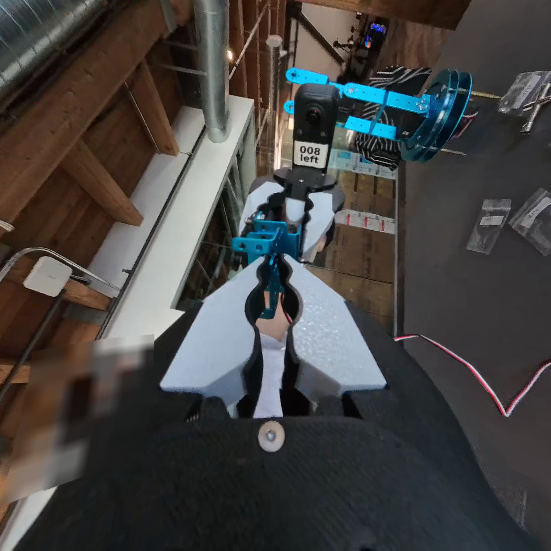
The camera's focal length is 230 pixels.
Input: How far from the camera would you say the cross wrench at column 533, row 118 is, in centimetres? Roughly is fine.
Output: It's about 25 centimetres away.
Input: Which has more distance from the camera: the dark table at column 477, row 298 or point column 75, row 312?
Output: It would be point column 75, row 312.
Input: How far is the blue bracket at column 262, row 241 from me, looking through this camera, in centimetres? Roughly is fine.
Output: Close to 13 centimetres.
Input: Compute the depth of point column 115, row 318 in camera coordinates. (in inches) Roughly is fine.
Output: Around 94 inches.
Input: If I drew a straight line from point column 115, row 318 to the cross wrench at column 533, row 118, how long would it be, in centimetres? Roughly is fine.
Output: About 293 centimetres, straight-line.
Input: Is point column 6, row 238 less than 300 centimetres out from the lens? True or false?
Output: true
